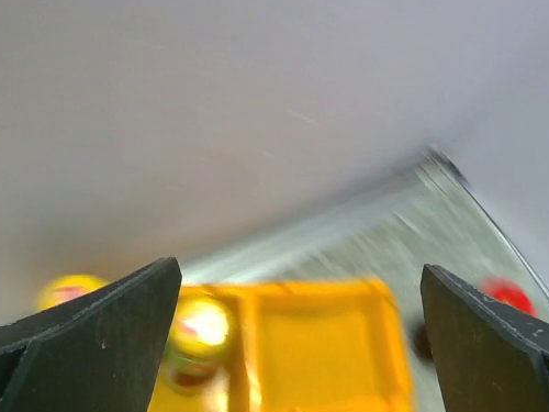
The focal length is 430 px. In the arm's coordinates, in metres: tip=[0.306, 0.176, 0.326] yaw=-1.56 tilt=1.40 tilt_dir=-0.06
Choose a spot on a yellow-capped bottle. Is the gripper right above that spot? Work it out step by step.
Yellow-capped bottle: pixel (202, 332)
Going straight down, the gripper lands at: (227, 346)
Offset right in the image ≈ -0.016 m
Offset up in the image ≈ 0.005 m
Image right, in the arm's axes = (cos(yaw), sin(yaw)) = (cos(-1.56), sin(-1.56)) = (0.011, -1.000)
Image up, in the arm's axes = (-sin(yaw), cos(yaw)) = (1.000, 0.011)
Move = offset right · image right + offset up · image up = -0.016 · (0.011, -1.000) + 0.005 · (1.000, 0.011) = (0.005, 0.016) m
Target = tip + move = (0.306, 0.176) + (0.005, 0.016) = (0.311, 0.192) m
Length of the move = √(0.005² + 0.016²) = 0.017 m
Lined up (within 0.02 m)? 0.017 < 0.02, so yes
